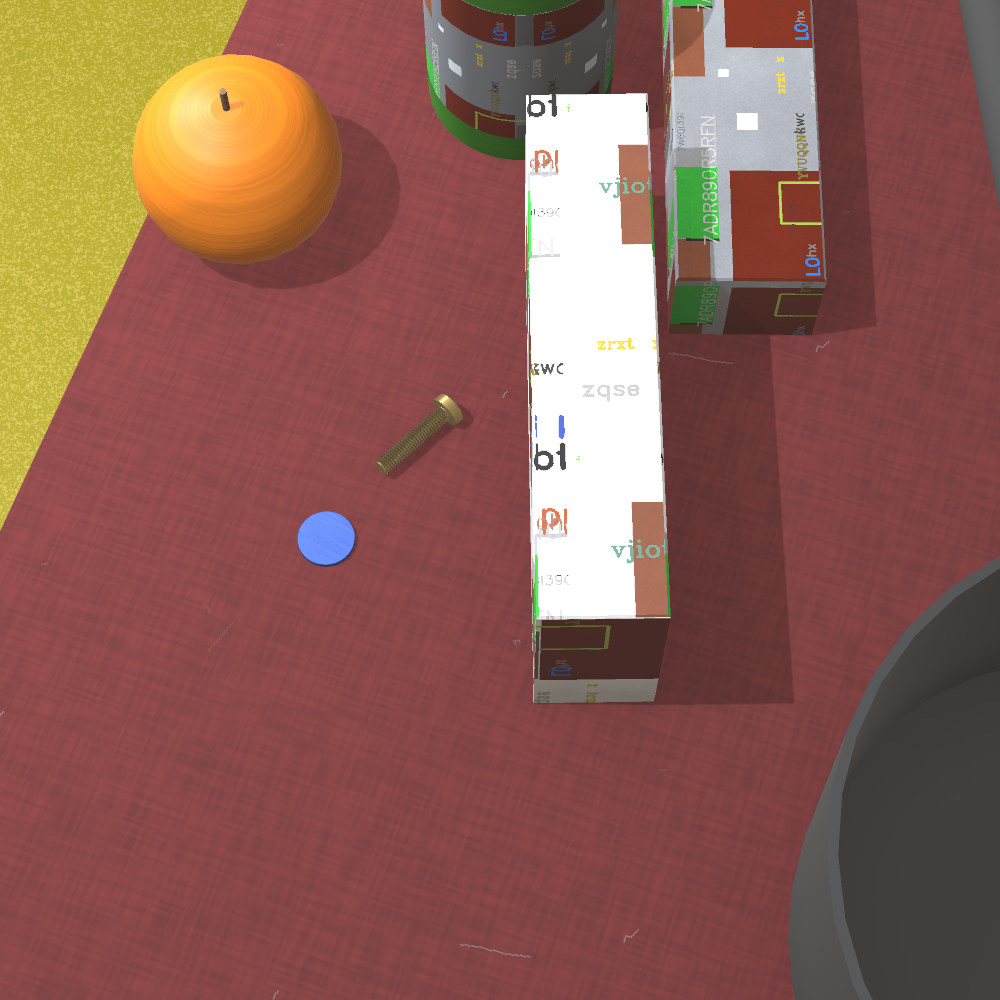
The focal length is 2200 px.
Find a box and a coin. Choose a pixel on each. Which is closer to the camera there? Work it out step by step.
Box: at (594, 402), depth ≈ 67.0 cm
Coin: at (326, 539), depth ≈ 74.2 cm
Compare the depths: 67.0 < 74.2
Closer to the camera: box
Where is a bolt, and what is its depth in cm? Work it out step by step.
Pixel: (421, 432)
Opposite edges: (378, 467), (455, 403)
Apparent span = √((455 - 378)² + (467 - 403)²) = 100 px
Physical span ≈ 3.5 cm
Distance = focal length × physical span / apparent span = 2200 × 3.5 / 100 = 77.0 cm
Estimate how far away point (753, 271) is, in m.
0.736
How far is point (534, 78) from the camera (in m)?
0.751
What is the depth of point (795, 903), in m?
0.677
